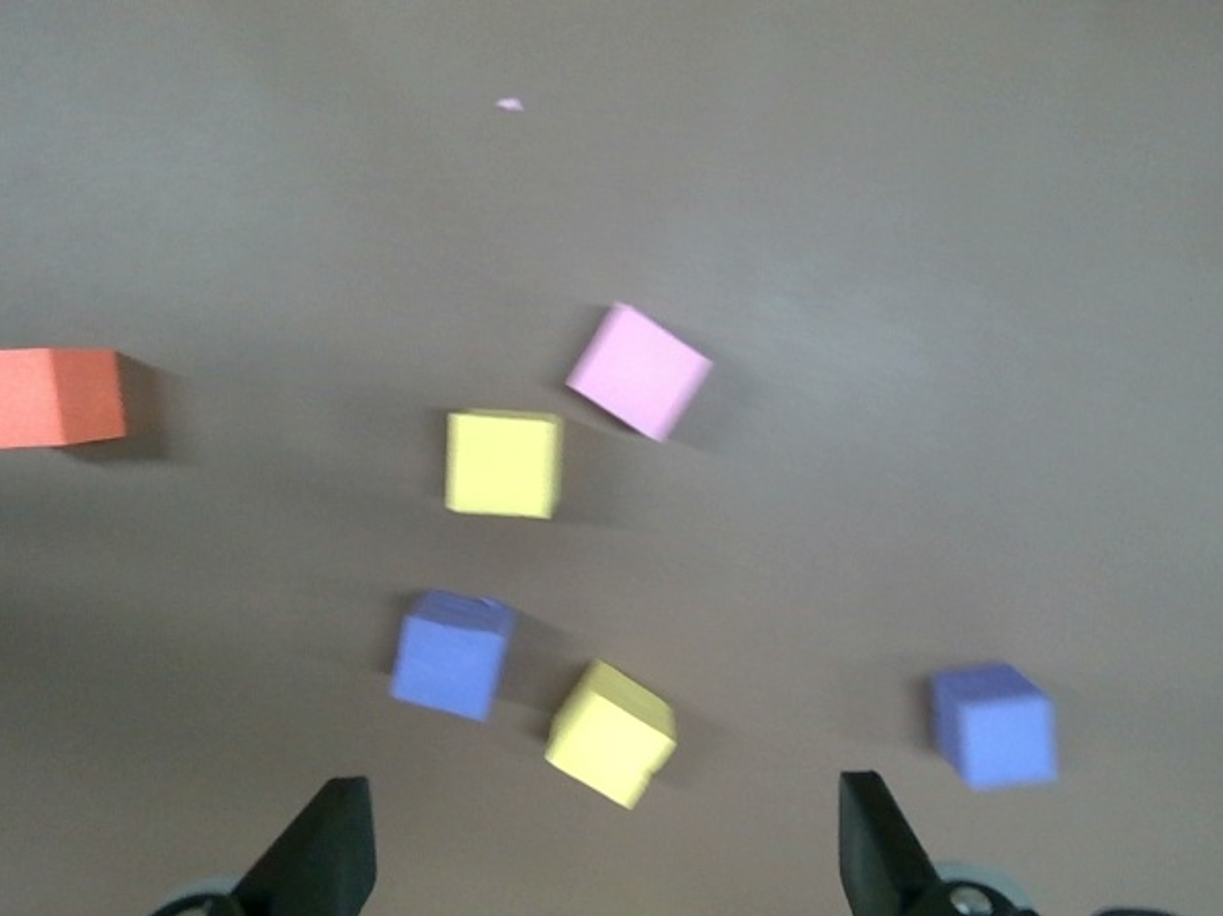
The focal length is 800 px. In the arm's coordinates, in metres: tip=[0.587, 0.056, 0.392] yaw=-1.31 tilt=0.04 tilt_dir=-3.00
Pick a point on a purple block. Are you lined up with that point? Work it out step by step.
Purple block: pixel (640, 373)
Spot straight below the gripper: (642, 493)
Offset right in the picture: about 0.001 m
Offset up in the picture: about 0.082 m
Picture right, in the arm's axes = (cos(yaw), sin(yaw)) = (cos(-1.31), sin(-1.31)) = (0.258, -0.966)
Picture up, in the arm's axes = (-sin(yaw), cos(yaw)) = (0.966, 0.258)
Move = offset right * picture right + offset up * picture up = 0.001 * (0.258, -0.966) + 0.082 * (0.966, 0.258) = (0.079, 0.020) m
New position = tip + move = (0.587, 0.056) + (0.079, 0.020) = (0.666, 0.076) m
Distance to move = sqrt(0.079^2 + 0.020^2) = 0.081 m
Lined up (within 0.02 m)? 0.081 >= 0.02, so no
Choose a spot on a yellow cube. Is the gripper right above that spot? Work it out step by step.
Yellow cube: pixel (502, 455)
Spot straight below the gripper: (642, 493)
Offset right in the picture: about -0.083 m
Offset up in the picture: about 0.035 m
Picture right, in the arm's axes = (cos(yaw), sin(yaw)) = (cos(-1.31), sin(-1.31)) = (0.258, -0.966)
Picture up, in the arm's axes = (-sin(yaw), cos(yaw)) = (0.966, 0.258)
Move = offset right * picture right + offset up * picture up = -0.083 * (0.258, -0.966) + 0.035 * (0.966, 0.258) = (0.012, 0.089) m
New position = tip + move = (0.587, 0.056) + (0.012, 0.089) = (0.599, 0.145) m
Distance to move = sqrt(0.012^2 + 0.089^2) = 0.090 m
Lined up (within 0.02 m)? 0.090 >= 0.02, so no
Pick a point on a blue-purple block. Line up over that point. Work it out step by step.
Blue-purple block: pixel (994, 722)
Spot straight below the gripper: (642, 493)
Offset right in the picture: about 0.231 m
Offset up in the picture: about -0.147 m
Picture right, in the arm's axes = (cos(yaw), sin(yaw)) = (cos(-1.31), sin(-1.31)) = (0.258, -0.966)
Picture up, in the arm's axes = (-sin(yaw), cos(yaw)) = (0.966, 0.258)
Move = offset right * picture right + offset up * picture up = 0.231 * (0.258, -0.966) + (-0.147) * (0.966, 0.258) = (-0.082, -0.261) m
New position = tip + move = (0.587, 0.056) + (-0.082, -0.261) = (0.505, -0.205) m
Distance to move = sqrt((-0.082)^2 + (-0.261)^2) = 0.274 m
Lined up to begin with (within 0.02 m)? 0.274 >= 0.02, so no
